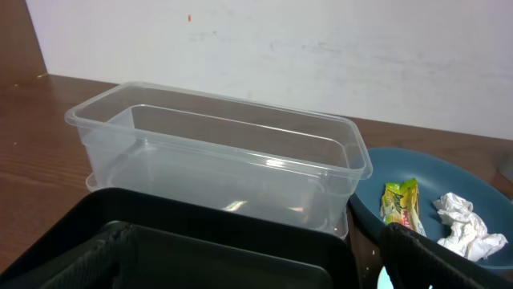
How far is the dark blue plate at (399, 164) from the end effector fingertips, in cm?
roughly 37.8 cm

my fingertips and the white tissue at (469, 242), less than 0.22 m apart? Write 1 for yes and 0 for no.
0

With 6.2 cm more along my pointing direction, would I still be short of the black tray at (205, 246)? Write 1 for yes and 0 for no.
1

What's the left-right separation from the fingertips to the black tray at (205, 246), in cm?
5.5 cm left

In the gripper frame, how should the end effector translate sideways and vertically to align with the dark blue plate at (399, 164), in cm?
21.9 cm right, then 13.1 cm down

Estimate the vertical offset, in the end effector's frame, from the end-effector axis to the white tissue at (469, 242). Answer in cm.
15.6 cm down

